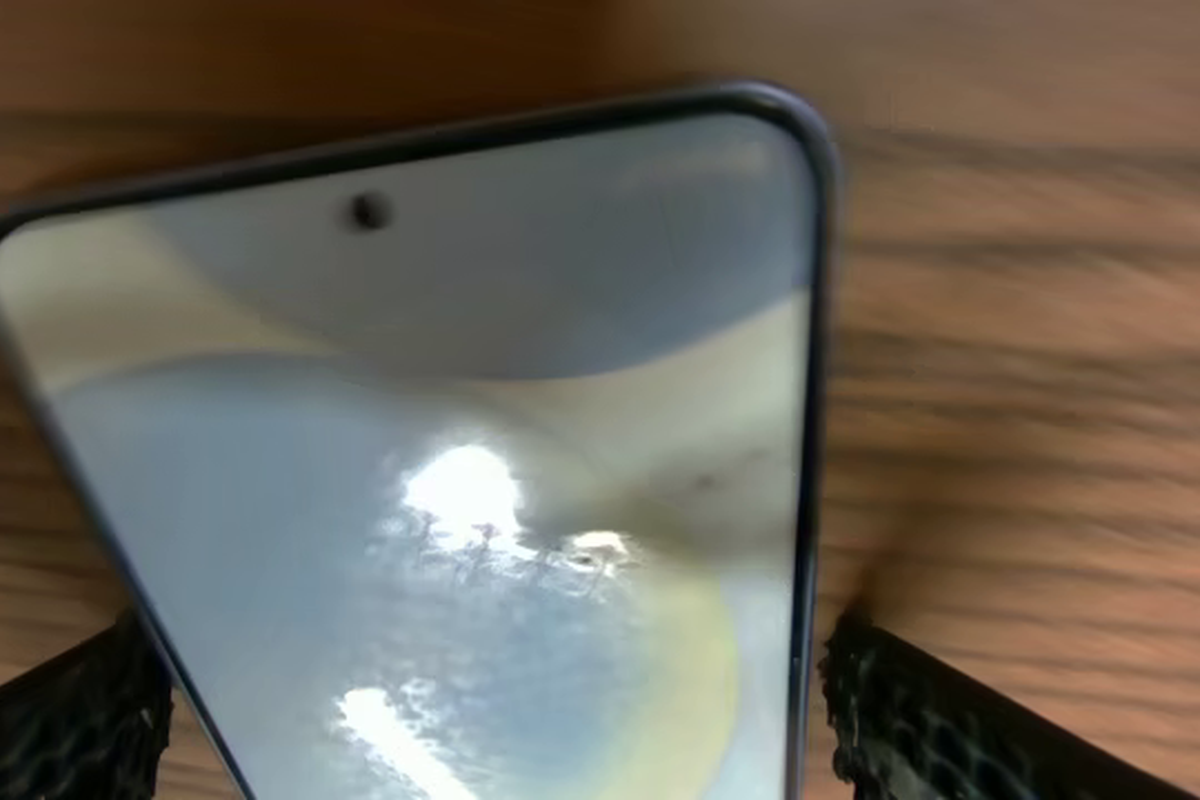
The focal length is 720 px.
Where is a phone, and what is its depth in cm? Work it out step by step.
Location: (414, 363)
Opposite edges: (52, 442), (816, 442)
Span in the image = 816 − 52 = 764 px
Physical span ≈ 8.3 cm
Distance = focal length × physical span / span in the image = 720 × 8.3 / 764 = 7.8 cm
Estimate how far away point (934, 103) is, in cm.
6.3
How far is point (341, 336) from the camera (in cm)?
7.0
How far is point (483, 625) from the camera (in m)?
0.087
